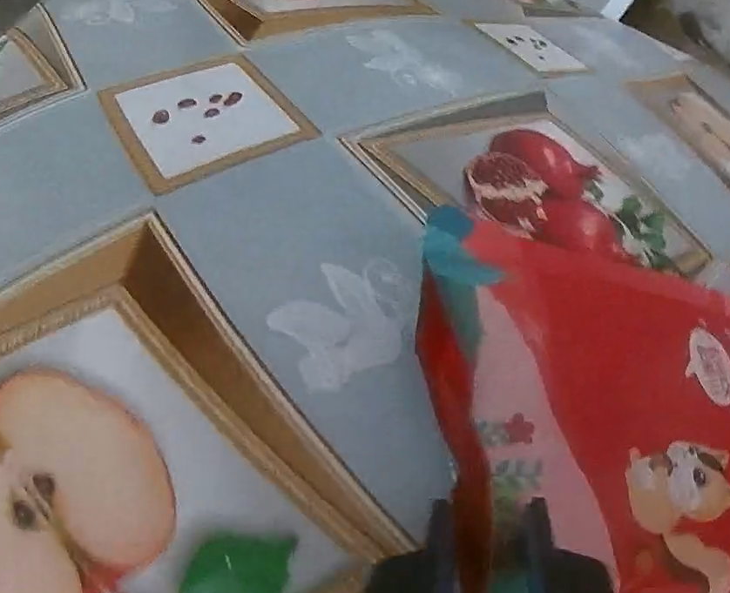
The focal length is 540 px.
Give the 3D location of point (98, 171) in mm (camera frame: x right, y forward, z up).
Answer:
(-92, 163, 44)

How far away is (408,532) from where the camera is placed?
0.12 m

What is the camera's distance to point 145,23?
0.22m

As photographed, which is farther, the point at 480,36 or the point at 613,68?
the point at 613,68

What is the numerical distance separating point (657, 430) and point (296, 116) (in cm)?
17.1

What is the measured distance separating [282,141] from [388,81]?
6.7cm

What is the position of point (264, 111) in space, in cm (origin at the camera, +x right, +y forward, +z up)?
(-4.1, 19.7, 7.2)

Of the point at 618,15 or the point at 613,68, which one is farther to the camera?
the point at 618,15

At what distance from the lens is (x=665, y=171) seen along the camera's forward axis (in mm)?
252

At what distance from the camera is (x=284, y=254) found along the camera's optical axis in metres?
0.16

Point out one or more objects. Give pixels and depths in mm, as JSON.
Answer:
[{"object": "red bag", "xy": [626, 441], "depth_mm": 138}, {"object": "table", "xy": [51, 223], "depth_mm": 148}]

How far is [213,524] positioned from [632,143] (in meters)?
0.27

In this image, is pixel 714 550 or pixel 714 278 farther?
pixel 714 278

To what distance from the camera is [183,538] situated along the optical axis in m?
0.11

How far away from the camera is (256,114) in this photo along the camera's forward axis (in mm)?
195

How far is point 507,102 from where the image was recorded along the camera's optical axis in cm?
24.3

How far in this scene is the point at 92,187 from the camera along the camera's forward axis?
0.521ft

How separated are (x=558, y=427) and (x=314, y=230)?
9.5cm
